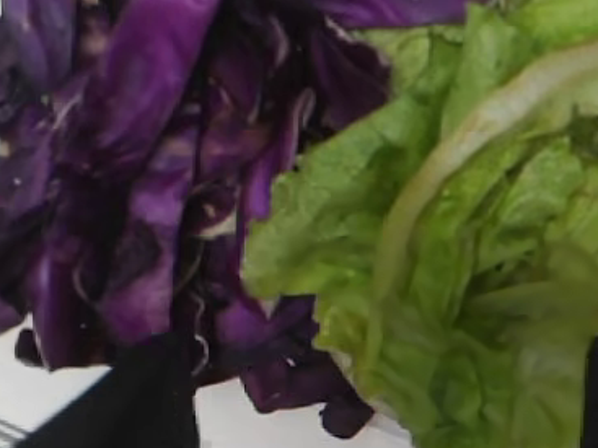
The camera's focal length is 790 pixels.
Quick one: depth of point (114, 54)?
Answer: ~17.5 centimetres
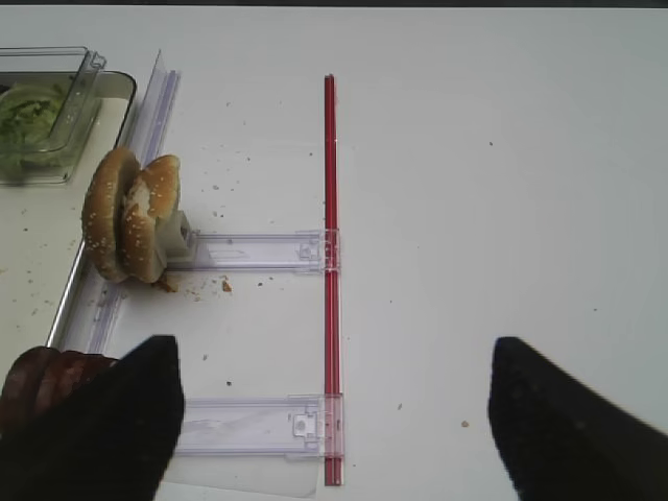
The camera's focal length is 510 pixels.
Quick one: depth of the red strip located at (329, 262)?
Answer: ~40.3 centimetres
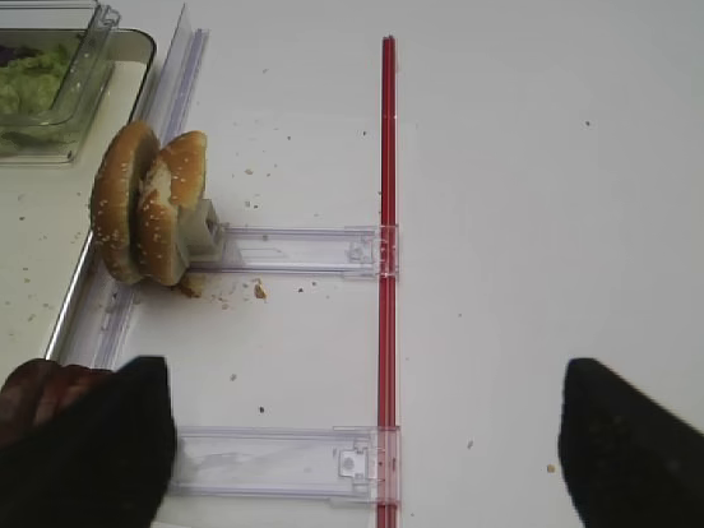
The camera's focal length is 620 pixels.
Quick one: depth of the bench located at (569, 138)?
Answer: ~46.4 centimetres
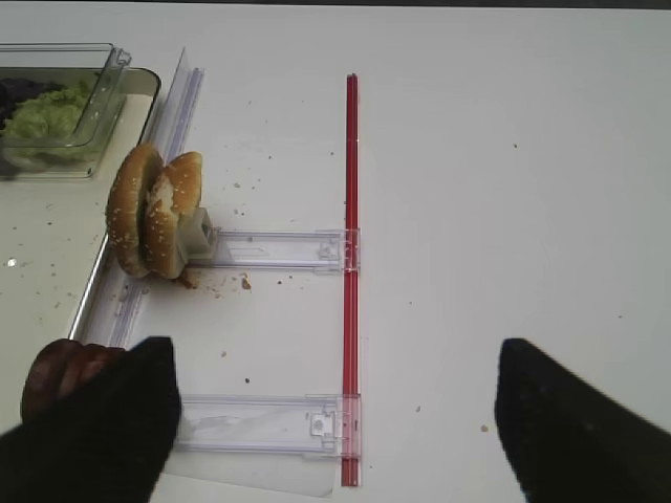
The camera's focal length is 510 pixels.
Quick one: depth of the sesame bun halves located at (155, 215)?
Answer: ~33.1 centimetres
